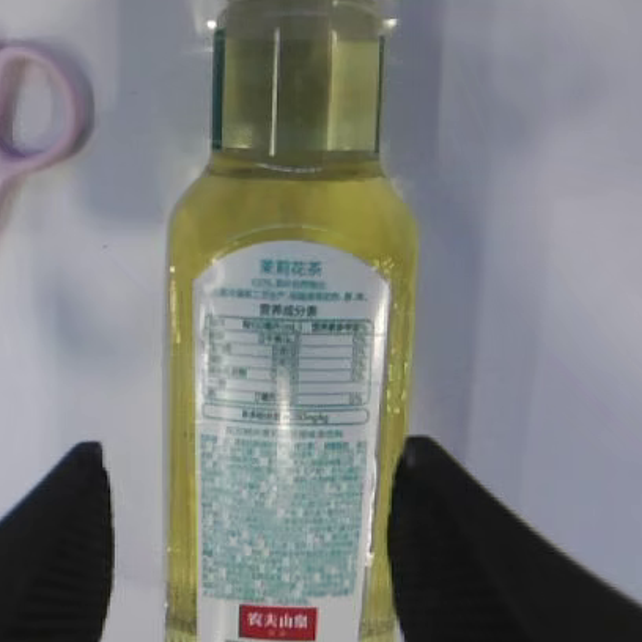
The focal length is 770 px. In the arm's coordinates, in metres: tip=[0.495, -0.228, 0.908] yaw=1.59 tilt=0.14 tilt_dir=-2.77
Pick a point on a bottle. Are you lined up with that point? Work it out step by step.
Bottle: at (295, 238)
Spot straight below the gripper: (254, 351)
Error right in the image ≈ 0.008 m
Error up in the image ≈ 0.025 m
Image right, in the arm's axes = (cos(yaw), sin(yaw)) = (cos(1.59), sin(1.59)) = (-0.019, 1.000)
Image up, in the arm's axes = (-sin(yaw), cos(yaw)) = (-1.000, -0.019)
Move = error right · image right + error up · image up = 0.008 · (-0.019, 1.000) + 0.025 · (-1.000, -0.019) = (-0.025, 0.008) m
Target = tip + move = (0.495, -0.228) + (-0.025, 0.008) = (0.470, -0.220) m
Length of the move = √((-0.025)² + 0.008²) = 0.026 m
Lined up (within 0.02 m)? 0.026 ≥ 0.02, so no
